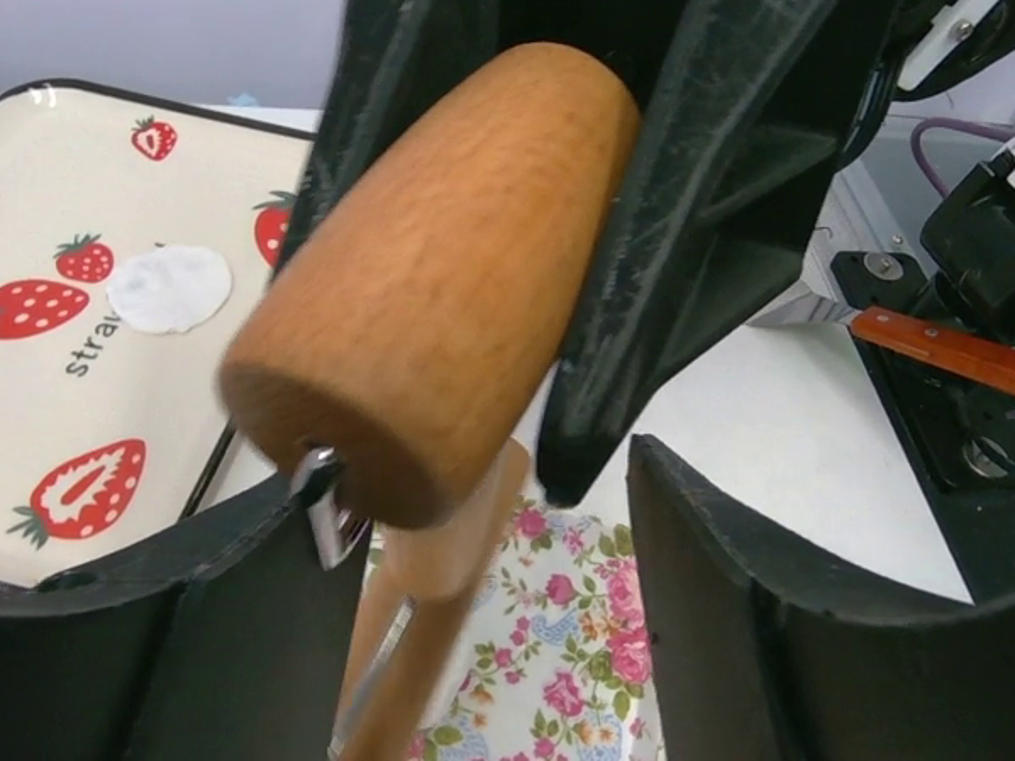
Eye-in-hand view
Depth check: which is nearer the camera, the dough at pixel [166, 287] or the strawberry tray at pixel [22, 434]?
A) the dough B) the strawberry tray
B

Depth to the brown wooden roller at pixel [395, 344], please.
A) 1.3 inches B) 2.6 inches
B

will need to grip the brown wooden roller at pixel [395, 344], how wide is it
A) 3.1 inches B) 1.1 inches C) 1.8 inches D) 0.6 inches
B

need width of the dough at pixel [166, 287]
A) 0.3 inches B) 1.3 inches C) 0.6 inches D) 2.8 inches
D

